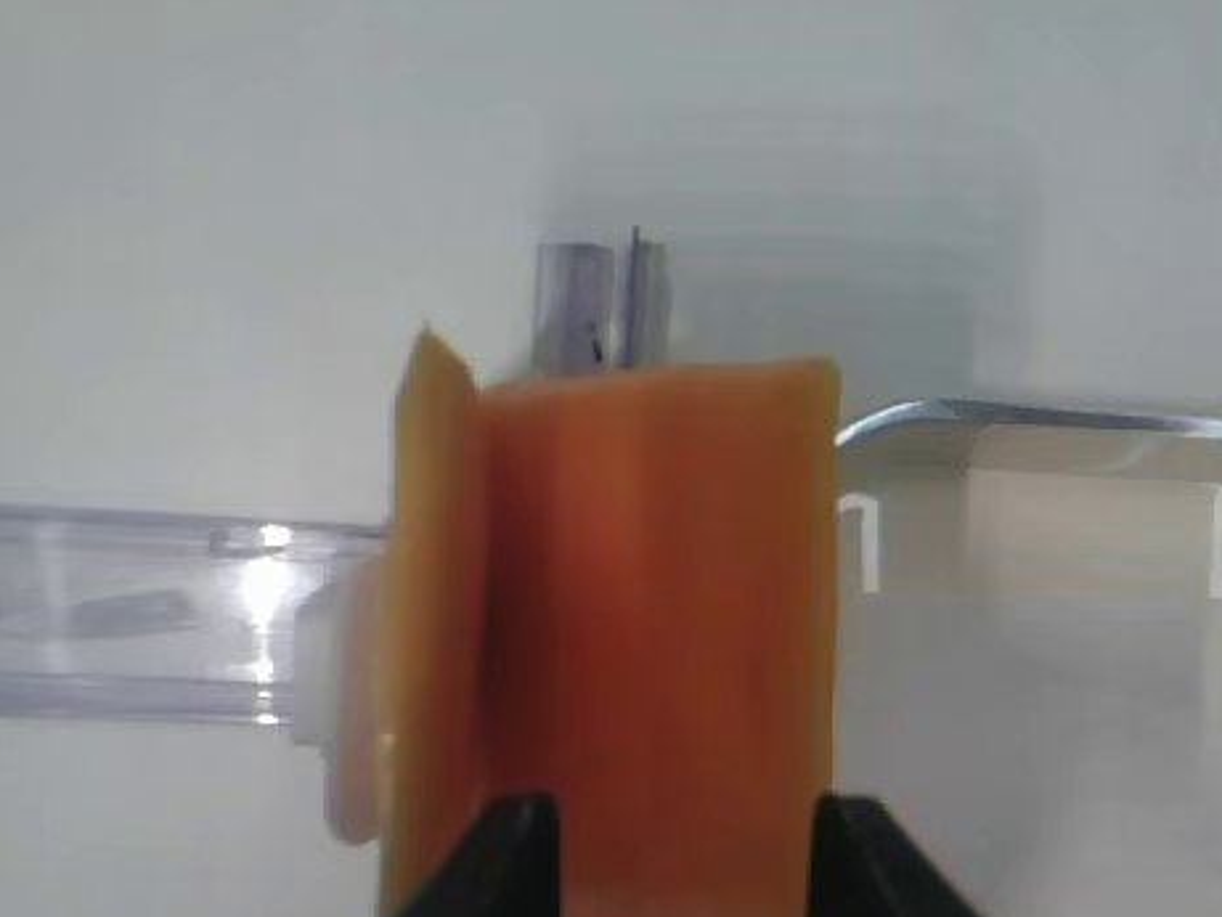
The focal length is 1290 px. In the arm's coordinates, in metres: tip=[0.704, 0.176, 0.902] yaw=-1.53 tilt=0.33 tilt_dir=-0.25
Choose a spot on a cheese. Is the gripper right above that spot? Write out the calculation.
Cheese: pixel (671, 661)
Going straight down, the gripper lands at: (651, 752)
Gap right in the image ≈ 0.002 m
Gap up in the image ≈ 0.011 m
Image right, in the arm's axes = (cos(yaw), sin(yaw)) = (cos(-1.53), sin(-1.53)) = (0.041, -0.999)
Image up, in the arm's axes = (-sin(yaw), cos(yaw)) = (0.999, 0.041)
Move = gap right × image right + gap up × image up = 0.002 × (0.041, -0.999) + 0.011 × (0.999, 0.041) = (0.011, -0.002) m
Goal = tip + move = (0.704, 0.176) + (0.011, -0.002) = (0.715, 0.174) m
Length of the move = √(0.011² + (-0.002)²) = 0.011 m
Lined up (within 0.02 m)? 0.011 < 0.02, so yes
